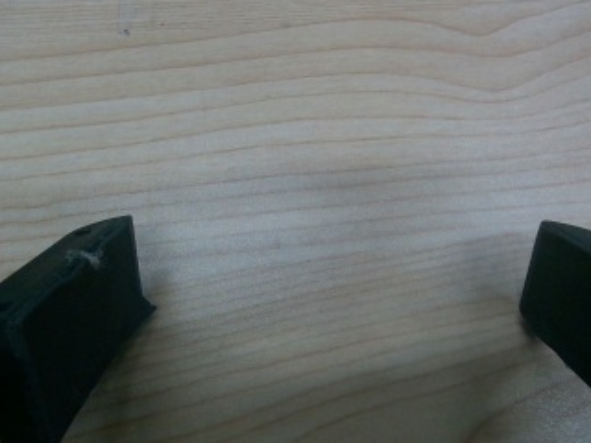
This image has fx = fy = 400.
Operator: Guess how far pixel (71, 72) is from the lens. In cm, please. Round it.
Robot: Pixel (71, 72) sits about 13 cm away.
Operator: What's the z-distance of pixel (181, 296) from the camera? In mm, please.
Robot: 99 mm, roughly.
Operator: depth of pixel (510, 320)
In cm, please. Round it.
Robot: Maybe 10 cm.
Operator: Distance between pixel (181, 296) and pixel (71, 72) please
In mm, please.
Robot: My estimate is 85 mm.
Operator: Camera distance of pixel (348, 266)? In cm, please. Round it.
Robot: Pixel (348, 266) sits about 10 cm away.
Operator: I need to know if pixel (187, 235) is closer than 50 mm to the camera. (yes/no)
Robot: No.
